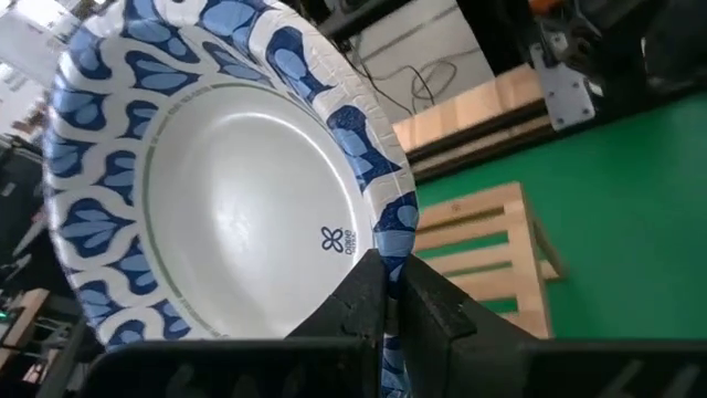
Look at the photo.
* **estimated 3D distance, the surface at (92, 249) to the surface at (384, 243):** 15 centimetres
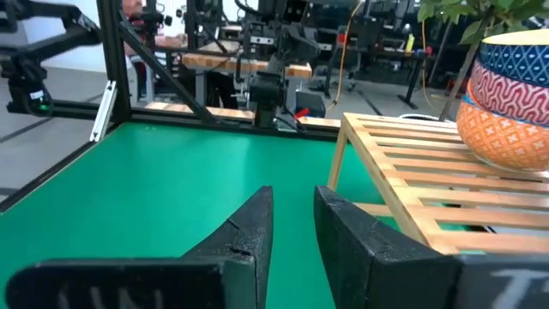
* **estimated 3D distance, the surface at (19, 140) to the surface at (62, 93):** 97 centimetres
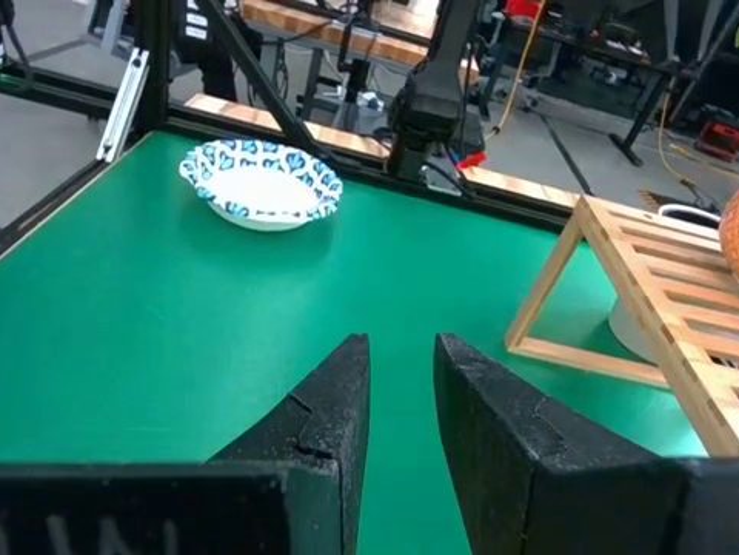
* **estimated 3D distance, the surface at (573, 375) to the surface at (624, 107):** 473 centimetres
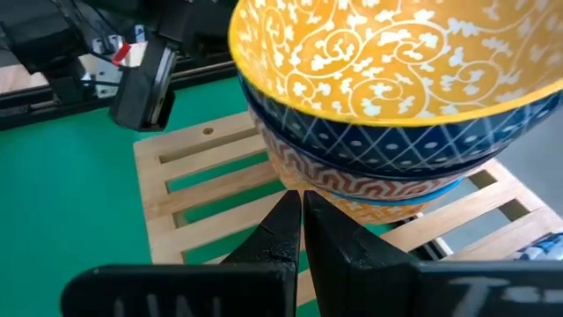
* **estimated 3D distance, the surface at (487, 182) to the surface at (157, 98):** 24 centimetres
